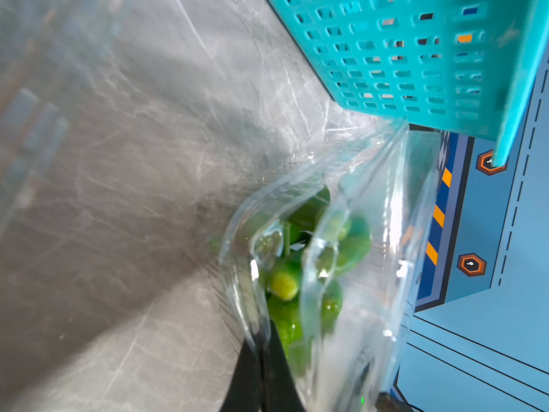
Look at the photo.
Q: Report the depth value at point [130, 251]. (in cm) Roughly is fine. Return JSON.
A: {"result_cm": 9}
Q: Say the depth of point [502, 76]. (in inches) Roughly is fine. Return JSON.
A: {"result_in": 4}
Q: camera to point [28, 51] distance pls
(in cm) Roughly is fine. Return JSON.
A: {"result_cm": 6}
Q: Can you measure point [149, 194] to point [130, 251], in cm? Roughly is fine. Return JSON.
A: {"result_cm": 2}
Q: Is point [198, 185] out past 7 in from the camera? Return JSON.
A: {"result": false}
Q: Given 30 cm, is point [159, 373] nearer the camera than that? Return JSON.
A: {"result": true}
